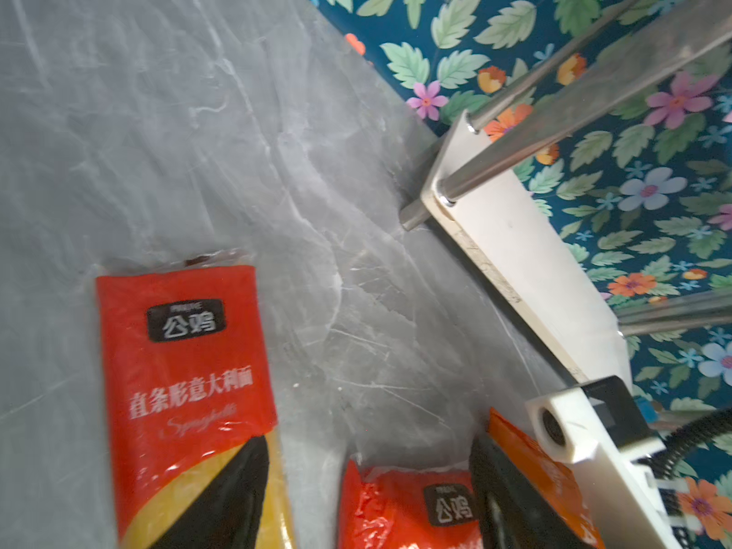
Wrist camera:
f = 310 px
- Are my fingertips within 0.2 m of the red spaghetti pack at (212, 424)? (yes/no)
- Yes
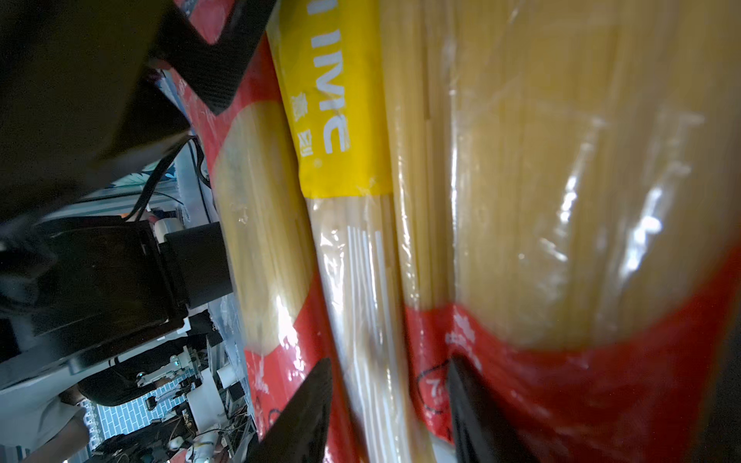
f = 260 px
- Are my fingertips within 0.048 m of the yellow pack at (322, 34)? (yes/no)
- No
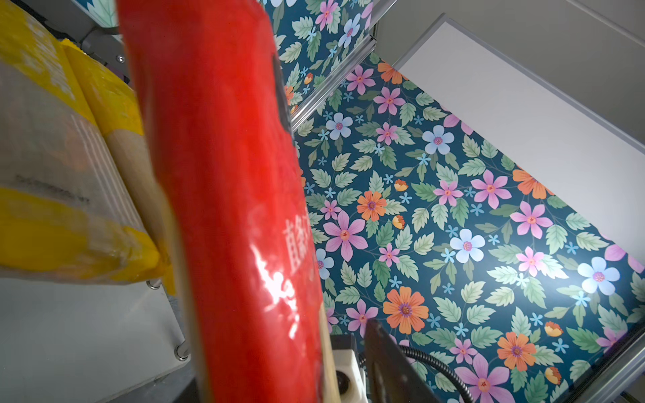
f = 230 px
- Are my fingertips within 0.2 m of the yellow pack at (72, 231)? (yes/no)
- Yes
